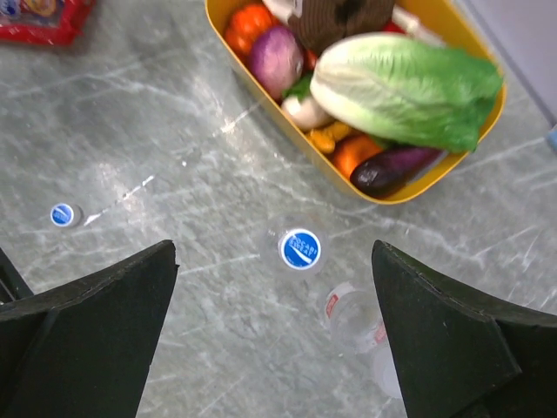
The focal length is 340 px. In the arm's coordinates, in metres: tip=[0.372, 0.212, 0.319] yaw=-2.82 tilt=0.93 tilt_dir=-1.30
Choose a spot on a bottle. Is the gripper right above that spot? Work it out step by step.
Bottle: pixel (294, 239)
Spot straight below the gripper: (269, 233)
Error right in the image ≈ 0.017 m
Error up in the image ≈ 0.001 m
Image right, in the arm's axes = (cos(yaw), sin(yaw)) = (cos(-2.82), sin(-2.82)) = (-0.949, -0.316)
Image up, in the arm's axes = (-sin(yaw), cos(yaw)) = (0.316, -0.949)
Move = error right * image right + error up * image up = 0.017 * (-0.949, -0.316) + 0.001 * (0.316, -0.949) = (-0.016, -0.006) m
Goal = tip + move = (0.372, 0.212) + (-0.016, -0.006) = (0.356, 0.206) m
Distance to move = sqrt((-0.016)^2 + (-0.006)^2) = 0.017 m
Lined up (within 0.02 m)? 0.017 < 0.02, so yes
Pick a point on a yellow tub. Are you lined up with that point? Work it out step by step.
Yellow tub: pixel (438, 15)
Spot straight below the gripper: (269, 233)
Error right in the image ≈ 0.182 m
Error up in the image ≈ 0.237 m
Image right, in the arm's axes = (cos(yaw), sin(yaw)) = (cos(-2.82), sin(-2.82)) = (-0.949, -0.316)
Image up, in the arm's axes = (-sin(yaw), cos(yaw)) = (0.316, -0.949)
Move = error right * image right + error up * image up = 0.182 * (-0.949, -0.316) + 0.237 * (0.316, -0.949) = (-0.098, -0.282) m
Goal = tip + move = (0.372, 0.212) + (-0.098, -0.282) = (0.274, -0.070) m
Distance to move = sqrt((-0.098)^2 + (-0.282)^2) = 0.299 m
Lined up (within 0.02 m)? 0.299 >= 0.02, so no
